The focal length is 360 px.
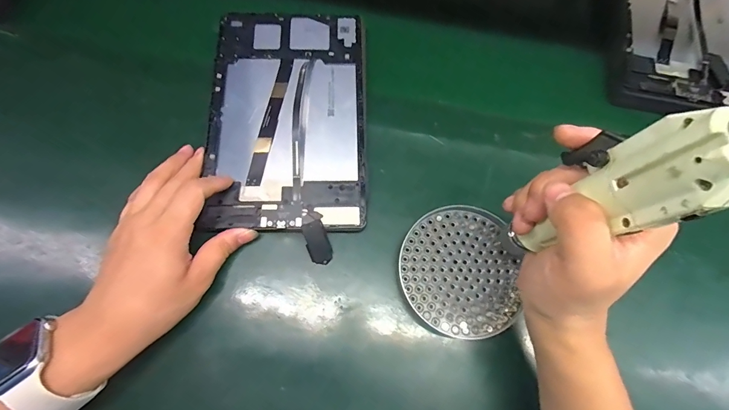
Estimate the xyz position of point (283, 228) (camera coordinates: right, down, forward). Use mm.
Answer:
(-73, 21, 320)

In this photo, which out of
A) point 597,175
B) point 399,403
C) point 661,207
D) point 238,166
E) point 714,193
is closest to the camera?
point 714,193

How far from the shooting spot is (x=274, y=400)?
289 millimetres

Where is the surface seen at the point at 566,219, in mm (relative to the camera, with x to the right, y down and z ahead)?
(104, 8, 184)

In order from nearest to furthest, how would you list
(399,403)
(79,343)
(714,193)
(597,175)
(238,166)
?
1. (714,193)
2. (597,175)
3. (79,343)
4. (399,403)
5. (238,166)

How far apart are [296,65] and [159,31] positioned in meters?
0.412

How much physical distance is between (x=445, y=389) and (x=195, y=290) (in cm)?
22.1

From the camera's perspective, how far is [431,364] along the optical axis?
304 mm

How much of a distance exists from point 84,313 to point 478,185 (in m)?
0.345

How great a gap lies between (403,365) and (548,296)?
0.146m

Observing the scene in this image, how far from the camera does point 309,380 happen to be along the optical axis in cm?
29.4

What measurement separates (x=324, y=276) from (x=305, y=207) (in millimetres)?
65

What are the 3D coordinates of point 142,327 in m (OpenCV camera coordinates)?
(-0.163, 0.090, 0.262)

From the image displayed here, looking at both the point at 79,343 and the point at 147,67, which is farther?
the point at 147,67

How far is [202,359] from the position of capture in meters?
0.296

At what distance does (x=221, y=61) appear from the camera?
36.5cm

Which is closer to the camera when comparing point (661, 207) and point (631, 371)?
point (661, 207)

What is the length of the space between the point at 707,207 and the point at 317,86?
31.8 cm

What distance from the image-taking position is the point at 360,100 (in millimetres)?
364

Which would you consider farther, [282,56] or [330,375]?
[282,56]

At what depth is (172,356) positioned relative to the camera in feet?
0.971

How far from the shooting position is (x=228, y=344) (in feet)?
0.980

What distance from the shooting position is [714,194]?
14.0 cm
